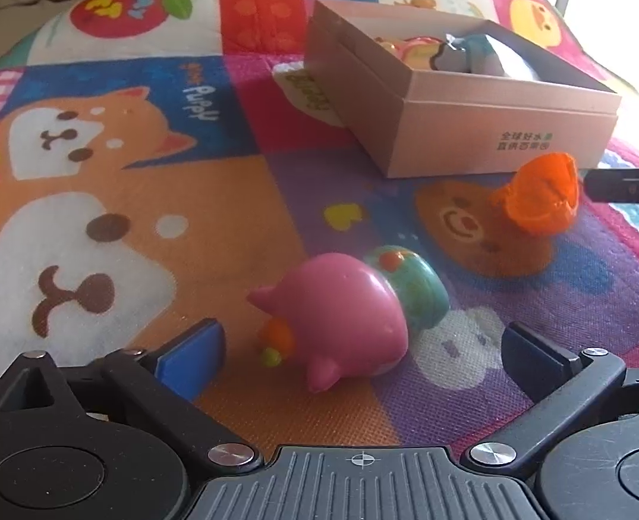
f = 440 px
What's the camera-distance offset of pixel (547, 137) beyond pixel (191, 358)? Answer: The gap is 14.8 centimetres.
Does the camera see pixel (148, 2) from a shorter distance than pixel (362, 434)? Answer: no
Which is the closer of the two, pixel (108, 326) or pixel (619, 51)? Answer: Pixel (108, 326), I think.
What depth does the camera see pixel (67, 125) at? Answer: Maybe 26.8 centimetres.
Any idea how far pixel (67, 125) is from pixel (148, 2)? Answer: About 20.5 centimetres apart.
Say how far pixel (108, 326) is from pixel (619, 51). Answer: About 276.3 centimetres, straight-line.
